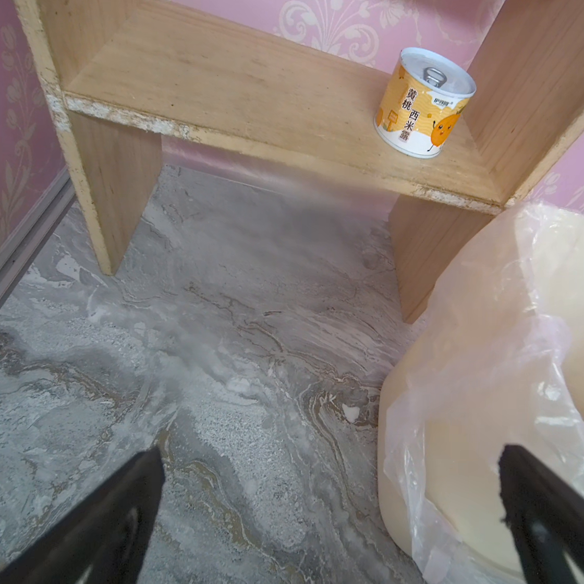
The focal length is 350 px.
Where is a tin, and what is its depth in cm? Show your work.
Location: (430, 89)
Edge pixels: (388, 84), (456, 123)
Apparent size = sqrt((456 - 388)^2 + (123 - 84)^2) = 78 px
Actual size: about 7.0 cm
Depth = focal length * actual size / apparent size = 350 * 7.0 / 78 = 31.4 cm
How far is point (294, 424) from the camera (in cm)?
37.4
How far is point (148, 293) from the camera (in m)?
0.410
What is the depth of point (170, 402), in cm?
35.1
